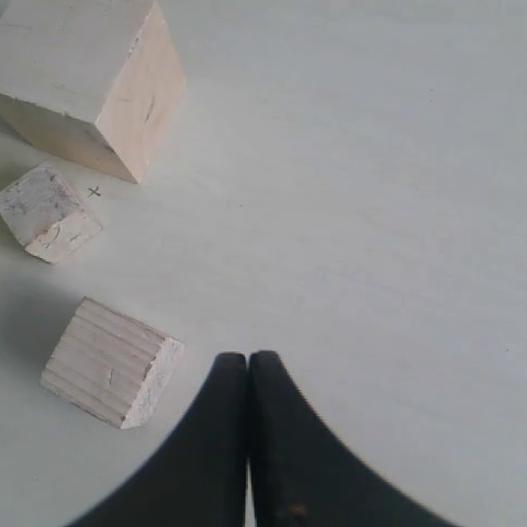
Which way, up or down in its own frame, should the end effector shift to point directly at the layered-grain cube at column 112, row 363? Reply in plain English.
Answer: For pointing at the layered-grain cube at column 112, row 363, the required vertical shift in the tool frame is down.
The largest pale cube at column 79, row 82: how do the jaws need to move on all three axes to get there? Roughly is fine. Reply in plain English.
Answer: Approximately 8 centimeters left, 5 centimeters up and 19 centimeters forward.
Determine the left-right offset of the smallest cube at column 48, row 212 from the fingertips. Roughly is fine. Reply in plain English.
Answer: Roughly 11 centimeters left for the smallest cube at column 48, row 212.
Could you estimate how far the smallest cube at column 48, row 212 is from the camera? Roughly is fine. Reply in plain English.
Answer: Approximately 31 centimeters.
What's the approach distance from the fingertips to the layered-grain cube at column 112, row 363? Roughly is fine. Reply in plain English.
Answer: Roughly 13 centimeters ahead of the tips.
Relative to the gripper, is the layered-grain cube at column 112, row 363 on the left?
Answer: Yes
